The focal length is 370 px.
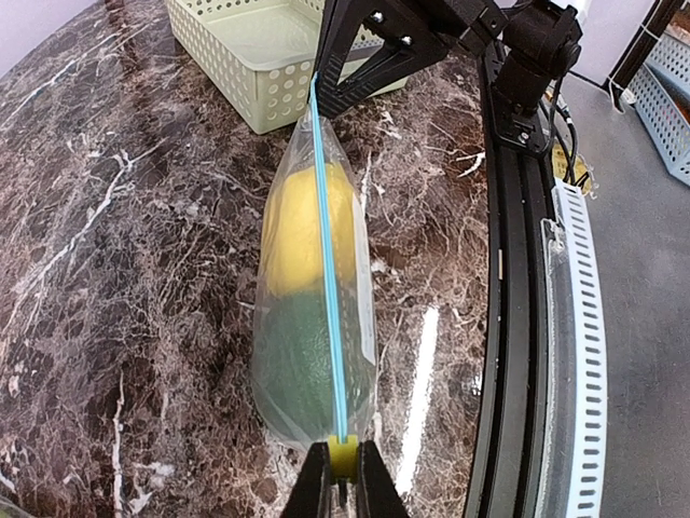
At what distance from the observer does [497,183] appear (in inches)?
13.34

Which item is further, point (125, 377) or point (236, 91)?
point (236, 91)

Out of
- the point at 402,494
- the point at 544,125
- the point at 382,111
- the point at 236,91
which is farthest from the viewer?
the point at 544,125

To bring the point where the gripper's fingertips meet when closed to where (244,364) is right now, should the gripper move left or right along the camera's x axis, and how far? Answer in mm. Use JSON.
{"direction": "left", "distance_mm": 62}

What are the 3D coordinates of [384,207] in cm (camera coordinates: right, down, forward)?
(4.0, -4.4, 30.3)

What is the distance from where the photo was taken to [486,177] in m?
0.339

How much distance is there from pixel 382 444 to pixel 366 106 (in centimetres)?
31.8

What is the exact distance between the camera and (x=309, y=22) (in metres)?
0.451

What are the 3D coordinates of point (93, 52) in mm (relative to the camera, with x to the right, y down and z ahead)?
(-345, -296, 390)

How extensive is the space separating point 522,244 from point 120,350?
33.5 cm

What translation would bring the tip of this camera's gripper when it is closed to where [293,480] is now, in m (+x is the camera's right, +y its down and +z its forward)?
(-0.028, 0.079, 0.104)

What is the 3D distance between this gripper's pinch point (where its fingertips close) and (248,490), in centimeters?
14.0

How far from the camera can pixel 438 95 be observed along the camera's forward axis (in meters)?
0.398

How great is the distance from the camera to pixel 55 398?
19.3 centimetres

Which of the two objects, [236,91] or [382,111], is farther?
[382,111]

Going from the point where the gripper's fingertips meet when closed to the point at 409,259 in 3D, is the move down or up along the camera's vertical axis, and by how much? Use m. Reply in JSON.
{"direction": "up", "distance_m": 0.055}

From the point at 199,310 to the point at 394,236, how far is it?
157 millimetres

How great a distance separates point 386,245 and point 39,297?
28.2 centimetres

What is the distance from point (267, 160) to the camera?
0.313m

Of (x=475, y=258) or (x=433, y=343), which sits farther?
(x=475, y=258)

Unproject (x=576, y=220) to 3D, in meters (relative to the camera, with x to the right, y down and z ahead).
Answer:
(0.249, -0.041, 0.327)

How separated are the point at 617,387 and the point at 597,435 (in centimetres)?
4.9

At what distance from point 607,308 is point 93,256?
44.9cm

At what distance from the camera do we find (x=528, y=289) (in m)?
0.288

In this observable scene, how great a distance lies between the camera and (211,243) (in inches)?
10.54

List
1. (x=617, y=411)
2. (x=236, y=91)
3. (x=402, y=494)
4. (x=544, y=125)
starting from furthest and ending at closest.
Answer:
(x=544, y=125), (x=236, y=91), (x=617, y=411), (x=402, y=494)

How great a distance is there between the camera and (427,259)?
11.15 inches
